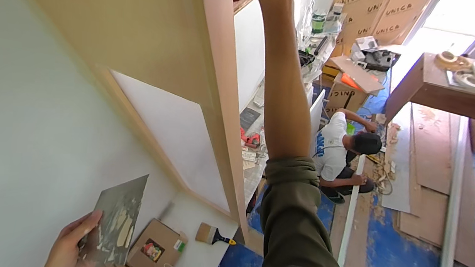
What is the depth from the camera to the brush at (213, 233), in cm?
129.0
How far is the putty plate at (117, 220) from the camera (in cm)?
34.4
